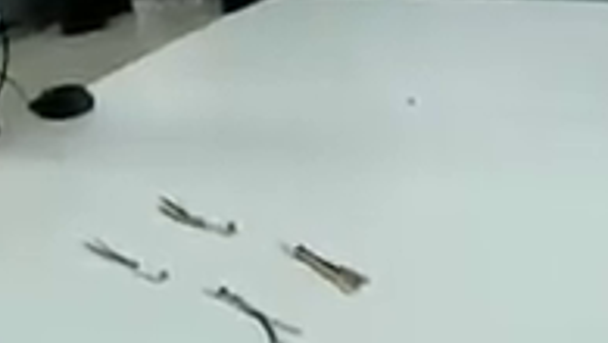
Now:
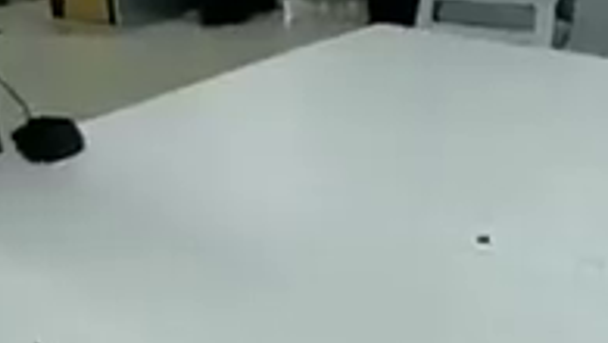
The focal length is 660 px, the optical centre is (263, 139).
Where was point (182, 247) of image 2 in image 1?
[217, 140]
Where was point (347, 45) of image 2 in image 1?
[256, 14]
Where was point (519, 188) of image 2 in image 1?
[421, 78]
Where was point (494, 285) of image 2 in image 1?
[425, 123]
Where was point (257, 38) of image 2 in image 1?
[118, 39]
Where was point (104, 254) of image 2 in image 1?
[164, 153]
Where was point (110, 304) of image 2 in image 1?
[190, 174]
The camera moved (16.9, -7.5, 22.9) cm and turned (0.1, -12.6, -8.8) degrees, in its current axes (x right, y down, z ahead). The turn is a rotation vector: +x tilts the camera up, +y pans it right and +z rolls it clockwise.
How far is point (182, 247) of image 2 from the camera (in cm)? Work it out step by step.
In image 1: (217, 140)
Lens distortion: small
With the camera's turn undone = (217, 140) rotated by (-0.1, 12.6, 8.8) degrees = (363, 145)
Parallax in x = 363 - 182 = 181 px
Pixels from centre = 363 - 263 = 100 px
Depth = (focal length · move right - pixels from centre · move ahead) / parallax = (660 · 16.9 - 100 · 22.9) / 181 = (11154 - 2290) / 181 = 8864 / 181 = 49.0 cm
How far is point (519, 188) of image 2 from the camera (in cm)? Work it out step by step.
In image 1: (421, 78)
Lens distortion: too large to triangulate
Depth by eye ≈ 53.9 cm
